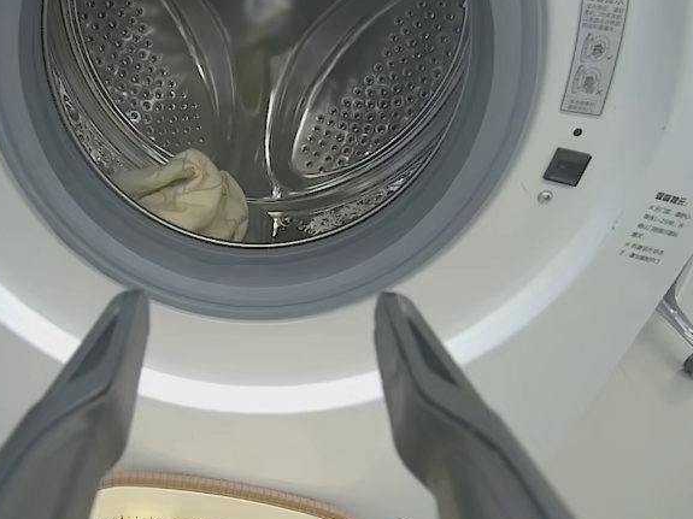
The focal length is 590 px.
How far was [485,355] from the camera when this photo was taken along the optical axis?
16.27 inches

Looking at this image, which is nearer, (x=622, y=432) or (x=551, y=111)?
(x=551, y=111)

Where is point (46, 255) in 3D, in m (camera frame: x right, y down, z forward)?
(-0.194, -0.001, 0.369)

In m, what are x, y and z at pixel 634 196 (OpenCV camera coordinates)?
(0.161, -0.036, 0.359)

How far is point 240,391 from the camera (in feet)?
1.429

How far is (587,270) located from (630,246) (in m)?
0.027

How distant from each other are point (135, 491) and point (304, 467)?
13.2 centimetres

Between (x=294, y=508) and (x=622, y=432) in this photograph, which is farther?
(x=622, y=432)

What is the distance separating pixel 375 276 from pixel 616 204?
14.4 cm

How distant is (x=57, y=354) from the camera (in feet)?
1.290

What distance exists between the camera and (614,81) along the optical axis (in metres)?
0.330

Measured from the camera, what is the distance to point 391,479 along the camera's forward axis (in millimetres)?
499

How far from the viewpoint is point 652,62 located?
0.320m

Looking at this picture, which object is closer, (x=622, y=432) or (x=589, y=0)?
(x=589, y=0)

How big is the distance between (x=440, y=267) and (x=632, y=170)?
120mm

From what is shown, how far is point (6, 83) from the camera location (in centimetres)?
31.2

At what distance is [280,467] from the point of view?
1.560ft
